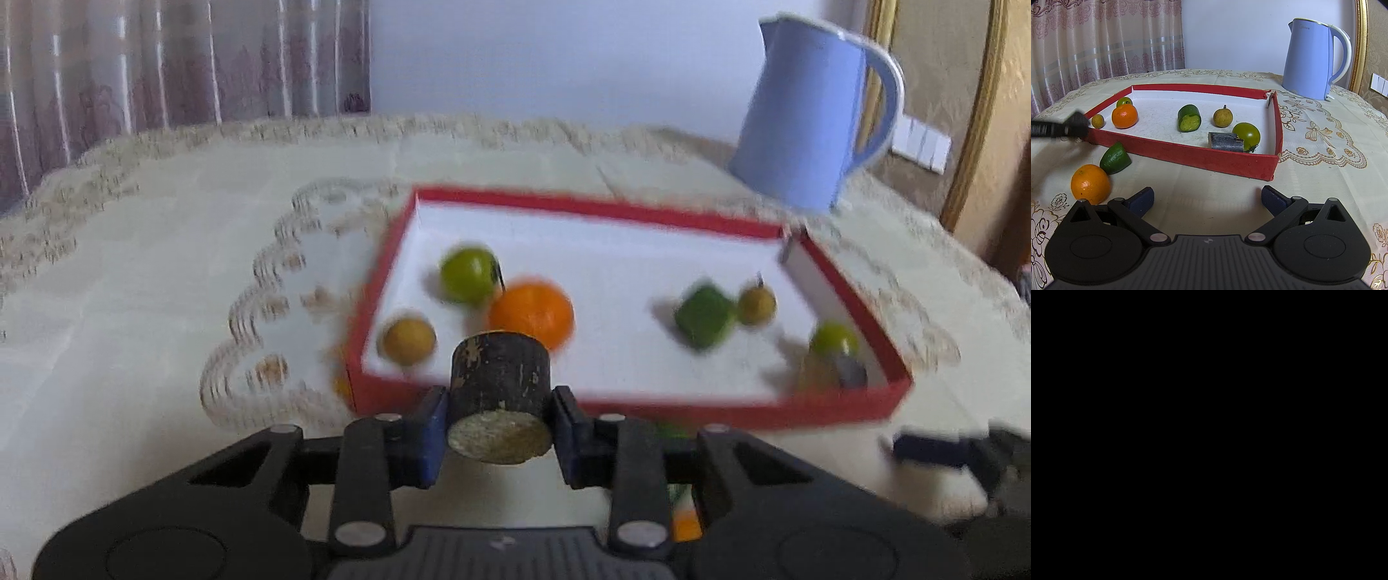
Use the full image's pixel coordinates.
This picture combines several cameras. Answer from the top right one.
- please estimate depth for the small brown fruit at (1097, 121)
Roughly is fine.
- 24 cm
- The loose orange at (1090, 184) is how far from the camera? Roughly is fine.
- 12 cm
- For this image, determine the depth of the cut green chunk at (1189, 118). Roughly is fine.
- 22 cm
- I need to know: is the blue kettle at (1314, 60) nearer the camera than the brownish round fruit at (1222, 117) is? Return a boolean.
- false
